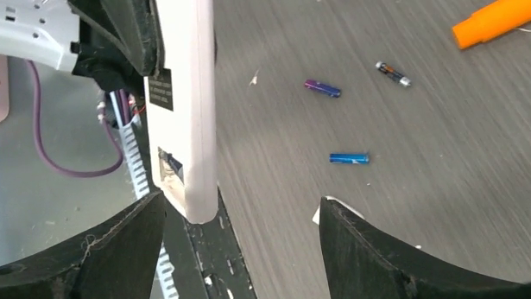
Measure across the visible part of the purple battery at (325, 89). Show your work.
Actual size ≈ 4.6 cm
Edges: (305, 82), (340, 94)
Size in pixels = √((340 - 305)² + (94 - 82)²) = 37 px
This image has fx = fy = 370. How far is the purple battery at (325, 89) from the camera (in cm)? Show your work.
Depth = focal length × actual size / size in pixels = 370 × 4.6 / 37 = 46.0 cm
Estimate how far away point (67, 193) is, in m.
0.605
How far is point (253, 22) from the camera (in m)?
0.506
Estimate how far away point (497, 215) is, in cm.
35.3
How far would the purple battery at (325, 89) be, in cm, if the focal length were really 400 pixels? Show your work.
Depth = focal length × actual size / size in pixels = 400 × 4.6 / 37 = 49.7 cm
